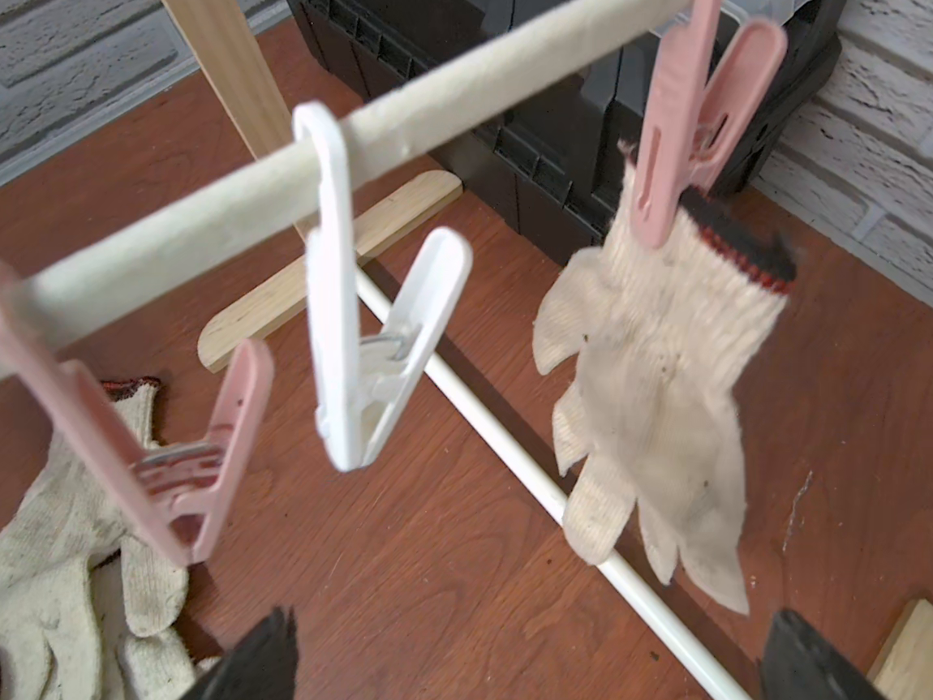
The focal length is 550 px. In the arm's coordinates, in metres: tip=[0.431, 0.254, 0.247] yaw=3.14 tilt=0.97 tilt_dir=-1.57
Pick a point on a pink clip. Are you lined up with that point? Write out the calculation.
Pink clip: pixel (694, 84)
Going straight down, the gripper lands at: (535, 654)
Offset right in the picture ≈ 0.040 m
Offset up in the picture ≈ 0.114 m
Picture right, in the arm's axes = (cos(yaw), sin(yaw)) = (cos(3.14), sin(3.14)) = (-1.000, 0.002)
Picture up, in the arm's axes = (-sin(yaw), cos(yaw)) = (-0.002, -1.000)
Move = offset right * picture right + offset up * picture up = 0.040 * (-1.000, 0.002) + 0.114 * (-0.002, -1.000) = (-0.040, -0.114) m
Goal = tip + move = (0.431, 0.254) + (-0.040, -0.114) = (0.391, 0.140) m
Length of the move = sqrt((-0.040)^2 + (-0.114)^2) = 0.121 m
Lined up (within 0.02 m)? 0.121 >= 0.02, so no
